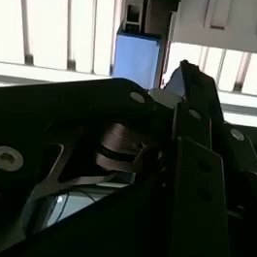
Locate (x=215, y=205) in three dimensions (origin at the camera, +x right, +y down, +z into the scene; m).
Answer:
(0.019, 0.017, 0.082)

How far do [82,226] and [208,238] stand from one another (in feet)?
0.08

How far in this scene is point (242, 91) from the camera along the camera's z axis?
0.36m

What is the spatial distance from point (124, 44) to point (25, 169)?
0.11m

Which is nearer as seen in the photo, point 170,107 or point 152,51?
point 170,107

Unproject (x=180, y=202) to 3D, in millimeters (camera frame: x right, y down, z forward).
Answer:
(11, 15, 79)

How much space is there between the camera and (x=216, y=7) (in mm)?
305

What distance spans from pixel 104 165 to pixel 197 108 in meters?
0.04

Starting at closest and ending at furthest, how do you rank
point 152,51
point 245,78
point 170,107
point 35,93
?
1. point 35,93
2. point 170,107
3. point 152,51
4. point 245,78

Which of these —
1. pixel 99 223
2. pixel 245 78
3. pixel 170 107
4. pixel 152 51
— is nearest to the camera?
pixel 99 223

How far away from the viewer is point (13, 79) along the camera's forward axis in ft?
1.25

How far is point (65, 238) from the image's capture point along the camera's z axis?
7.1cm

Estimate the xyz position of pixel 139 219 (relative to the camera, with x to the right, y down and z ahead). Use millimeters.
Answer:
(2, 19, 81)

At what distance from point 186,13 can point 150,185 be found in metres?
0.25

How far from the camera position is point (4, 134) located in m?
0.08

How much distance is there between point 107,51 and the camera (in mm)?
354

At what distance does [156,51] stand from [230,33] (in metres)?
0.17

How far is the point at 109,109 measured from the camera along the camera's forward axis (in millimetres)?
105

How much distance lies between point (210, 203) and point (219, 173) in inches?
0.49

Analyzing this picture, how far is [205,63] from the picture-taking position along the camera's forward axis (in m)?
0.35

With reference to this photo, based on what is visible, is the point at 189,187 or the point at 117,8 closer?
the point at 189,187

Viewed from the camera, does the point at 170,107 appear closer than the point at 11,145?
No

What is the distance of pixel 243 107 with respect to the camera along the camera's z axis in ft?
1.24
